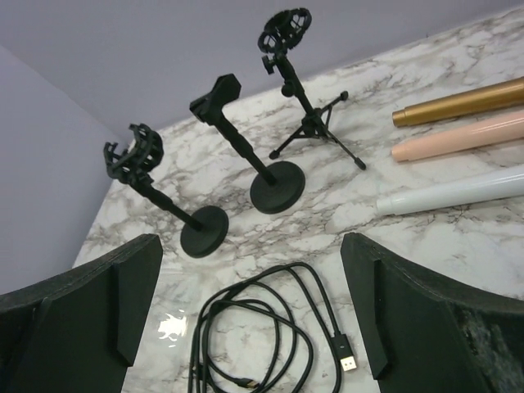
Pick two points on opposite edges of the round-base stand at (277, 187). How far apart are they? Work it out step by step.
True size ≈ 10.7 cm
Opposite edges: (254, 206), (300, 169)
Apparent size = √((300 - 254)² + (206 - 169)²) = 59 px
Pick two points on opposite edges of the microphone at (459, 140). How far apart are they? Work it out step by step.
True size ≈ 3.0 cm
Opposite edges: (456, 129), (462, 149)
Apparent size = √((462 - 456)² + (149 - 129)²) = 21 px
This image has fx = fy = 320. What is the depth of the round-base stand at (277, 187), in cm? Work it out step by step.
Depth = focal length · true size / apparent size = 320 · 10.7 / 59 = 58.0 cm
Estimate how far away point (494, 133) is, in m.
0.422
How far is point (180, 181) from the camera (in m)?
0.775
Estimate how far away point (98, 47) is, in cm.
77.2
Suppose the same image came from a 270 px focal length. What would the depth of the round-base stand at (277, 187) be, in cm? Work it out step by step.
Depth = focal length · true size / apparent size = 270 · 10.7 / 59 = 49.0 cm
